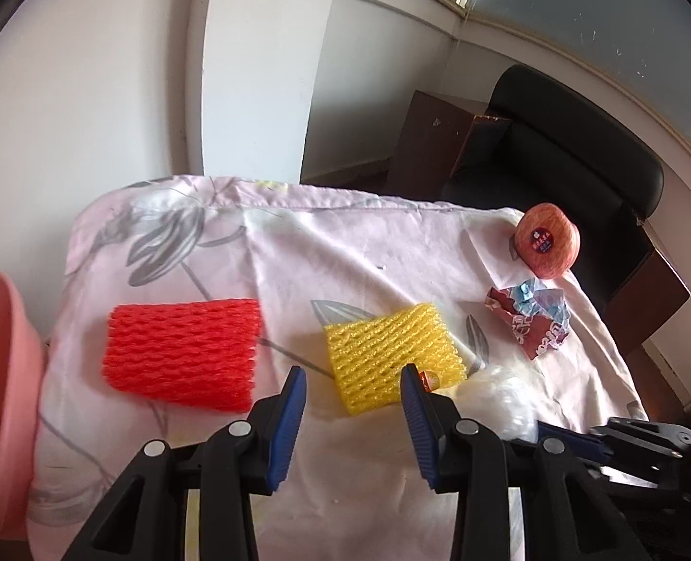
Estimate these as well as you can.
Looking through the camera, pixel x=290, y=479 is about 12.2 cm away.
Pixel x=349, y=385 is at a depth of 15.1 cm.
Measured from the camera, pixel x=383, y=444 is 14.3 cm away.
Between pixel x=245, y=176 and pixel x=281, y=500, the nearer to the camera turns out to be pixel x=281, y=500.
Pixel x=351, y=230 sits 25.2 cm from the camera.
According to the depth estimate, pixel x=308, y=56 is 50.6 cm from the camera.
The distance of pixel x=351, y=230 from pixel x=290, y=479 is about 19.6 cm.
